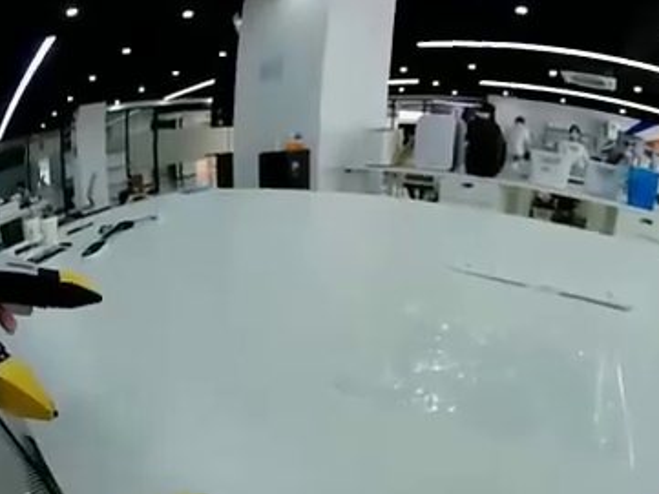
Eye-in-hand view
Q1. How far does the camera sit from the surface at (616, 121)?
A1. It's roughly 4.5 m from the lens.

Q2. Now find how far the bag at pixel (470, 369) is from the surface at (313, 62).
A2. About 2.7 m, straight-line.

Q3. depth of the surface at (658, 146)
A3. 4.2 m from the camera.

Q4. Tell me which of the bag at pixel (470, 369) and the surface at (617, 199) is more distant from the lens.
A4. It would be the surface at (617, 199).

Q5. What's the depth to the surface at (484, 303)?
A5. The camera is 0.5 m from the surface at (484, 303).

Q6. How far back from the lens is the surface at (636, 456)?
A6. Somewhere near 0.2 m.

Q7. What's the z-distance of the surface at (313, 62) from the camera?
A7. 2.6 m from the camera.

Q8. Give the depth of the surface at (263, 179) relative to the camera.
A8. Close to 2.8 m.

